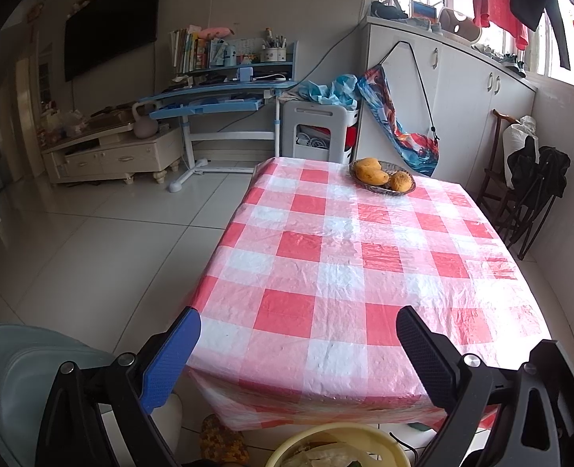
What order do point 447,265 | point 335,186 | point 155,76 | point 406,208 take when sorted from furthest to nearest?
point 155,76 → point 335,186 → point 406,208 → point 447,265

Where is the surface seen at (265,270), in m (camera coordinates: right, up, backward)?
(-0.026, -0.043, -0.288)

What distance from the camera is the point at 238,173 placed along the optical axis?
1494mm

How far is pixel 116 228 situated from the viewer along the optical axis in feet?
3.467

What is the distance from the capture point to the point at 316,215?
15.15 inches

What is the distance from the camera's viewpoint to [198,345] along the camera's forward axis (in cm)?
20.3

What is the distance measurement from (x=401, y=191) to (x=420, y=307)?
0.268 metres

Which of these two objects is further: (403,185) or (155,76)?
(155,76)

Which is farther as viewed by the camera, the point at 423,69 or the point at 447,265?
the point at 423,69

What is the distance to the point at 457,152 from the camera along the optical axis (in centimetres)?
113.5

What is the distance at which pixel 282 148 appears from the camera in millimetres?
1331

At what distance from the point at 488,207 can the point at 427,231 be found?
1287mm

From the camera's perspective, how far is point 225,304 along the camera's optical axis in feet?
0.804

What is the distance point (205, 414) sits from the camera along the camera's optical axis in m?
0.443

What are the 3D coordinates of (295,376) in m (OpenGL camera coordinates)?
(0.006, -0.123, -0.186)

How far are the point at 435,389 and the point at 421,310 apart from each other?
20.8cm

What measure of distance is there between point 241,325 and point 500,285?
368 millimetres

